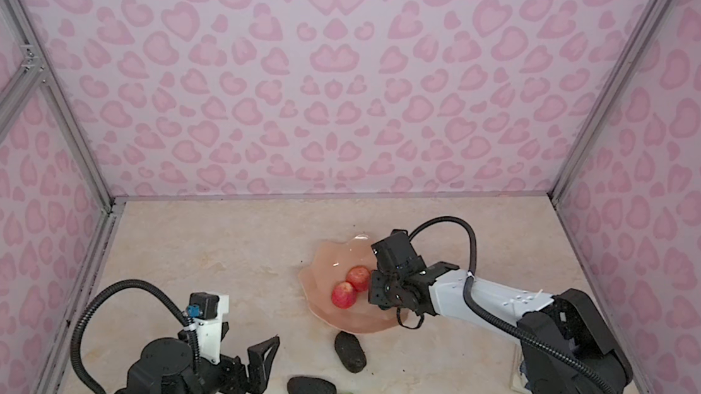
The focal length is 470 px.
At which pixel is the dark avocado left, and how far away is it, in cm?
(313, 392), 85.6 cm
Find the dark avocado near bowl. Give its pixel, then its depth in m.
(347, 347), 0.914 m
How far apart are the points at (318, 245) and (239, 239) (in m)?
0.22
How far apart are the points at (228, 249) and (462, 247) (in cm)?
56.1
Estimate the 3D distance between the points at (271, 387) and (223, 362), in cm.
31.5
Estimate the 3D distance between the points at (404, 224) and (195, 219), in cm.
52.9
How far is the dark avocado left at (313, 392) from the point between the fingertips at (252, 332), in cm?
21.2
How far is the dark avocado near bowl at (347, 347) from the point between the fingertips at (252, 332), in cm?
25.9
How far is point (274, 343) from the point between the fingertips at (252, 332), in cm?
5.5
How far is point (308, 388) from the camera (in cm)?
86.1
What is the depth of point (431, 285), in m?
0.69
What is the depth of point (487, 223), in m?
1.18
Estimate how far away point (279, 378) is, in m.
0.92
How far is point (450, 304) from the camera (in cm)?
67.4
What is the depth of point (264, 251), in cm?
112.9
